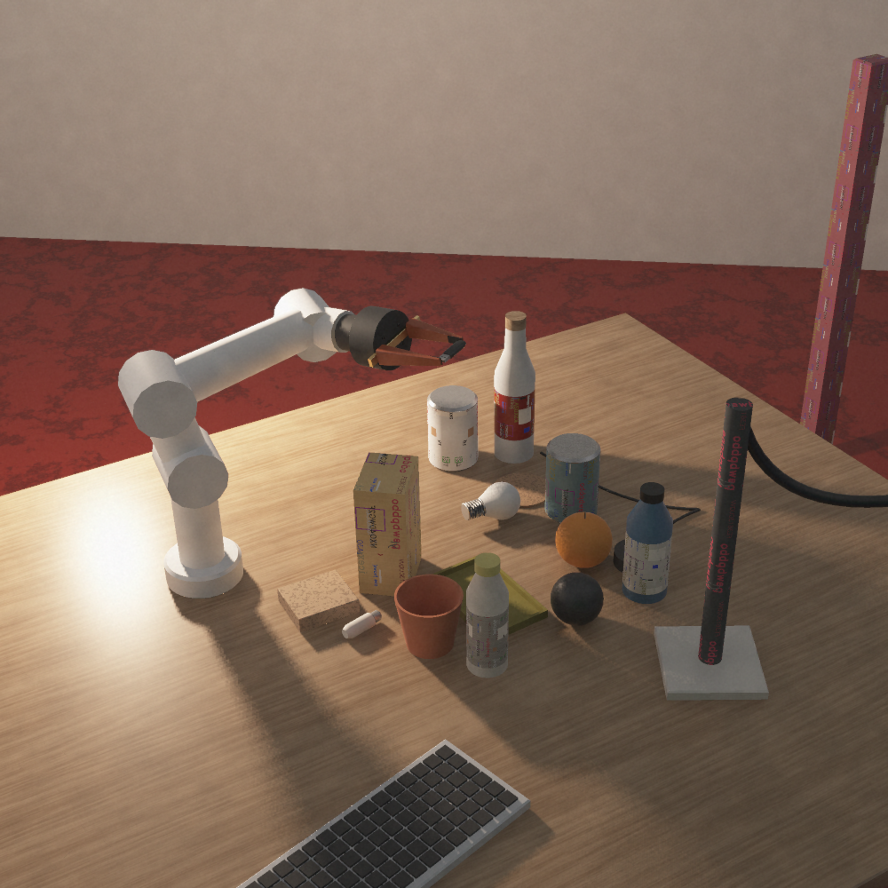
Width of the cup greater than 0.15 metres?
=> No.
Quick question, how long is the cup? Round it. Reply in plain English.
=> Roughly 0.1 metres at its longest.
